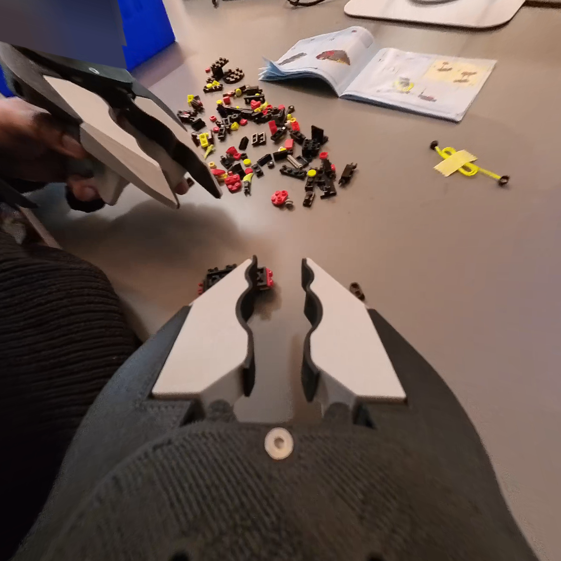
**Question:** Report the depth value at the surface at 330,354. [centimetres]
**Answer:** 7.4 cm

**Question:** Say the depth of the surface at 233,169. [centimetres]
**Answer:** 25.8 cm

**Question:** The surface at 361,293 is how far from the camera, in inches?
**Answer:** 7.0 in

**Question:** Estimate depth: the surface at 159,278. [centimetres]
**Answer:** 22.3 cm

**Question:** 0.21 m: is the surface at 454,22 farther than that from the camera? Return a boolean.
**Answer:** true

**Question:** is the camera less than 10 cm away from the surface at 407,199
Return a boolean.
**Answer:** false

